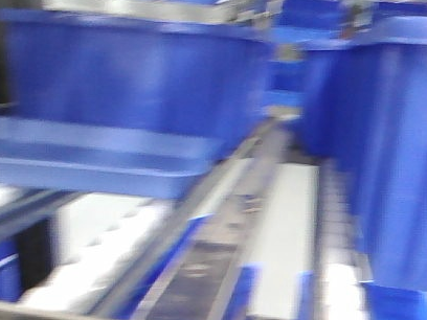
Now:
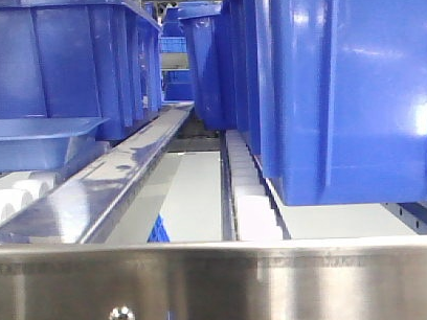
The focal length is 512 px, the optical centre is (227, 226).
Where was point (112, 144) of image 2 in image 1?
[217, 160]
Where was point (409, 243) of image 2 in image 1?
out of view
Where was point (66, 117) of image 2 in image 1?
[181, 133]
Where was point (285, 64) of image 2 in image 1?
[393, 161]
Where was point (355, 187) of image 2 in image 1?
out of view
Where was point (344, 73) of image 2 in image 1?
out of view
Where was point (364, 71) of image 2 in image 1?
out of view
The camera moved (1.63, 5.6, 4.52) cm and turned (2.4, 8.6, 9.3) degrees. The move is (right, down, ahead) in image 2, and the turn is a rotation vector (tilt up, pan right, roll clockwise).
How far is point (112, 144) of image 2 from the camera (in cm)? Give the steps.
In image 1: (217, 160)
Lens distortion: small
Corrected for the turn = (217, 160) rotated by (-2.4, -8.6, -9.3) degrees = (131, 190)
Shift in y = 190 − 144 = 46 px
Pixels from centre = 190 − 226 = -36 px
Depth = (focal length × move down − pixels from centre × move ahead) / shift = (512 × 5.6 − (-36) × 4.52) / 46 = (2867.2 − (-162.72)) / 46 = 3029.92 / 46 = 65.9 cm
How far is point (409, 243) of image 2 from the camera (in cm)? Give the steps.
In image 1: out of view, so can't triangulate
Depth by eye ≈ 18.6 cm
